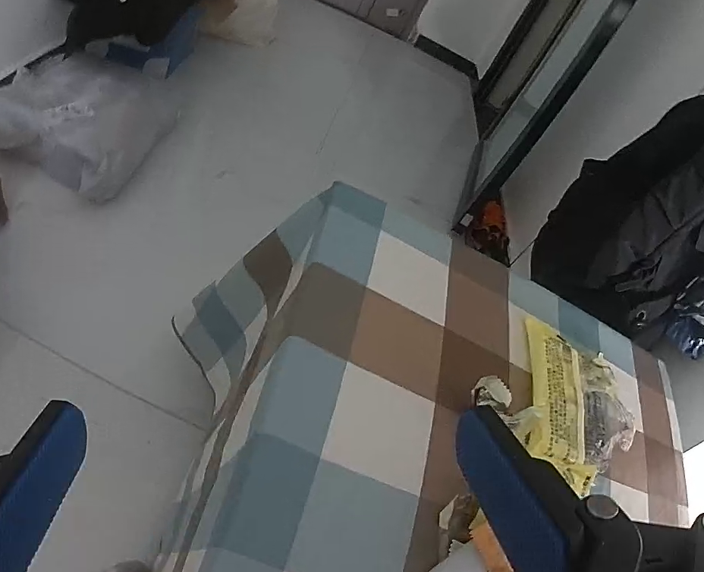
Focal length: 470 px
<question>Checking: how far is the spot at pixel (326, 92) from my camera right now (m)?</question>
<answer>Around 1.41 m.</answer>
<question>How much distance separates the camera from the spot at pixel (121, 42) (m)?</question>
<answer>Depth: 1.00 m.</answer>
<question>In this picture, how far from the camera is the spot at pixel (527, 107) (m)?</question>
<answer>The spot at pixel (527, 107) sits about 1.25 m away.</answer>
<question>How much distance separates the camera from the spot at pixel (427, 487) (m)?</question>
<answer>Around 0.25 m.</answer>
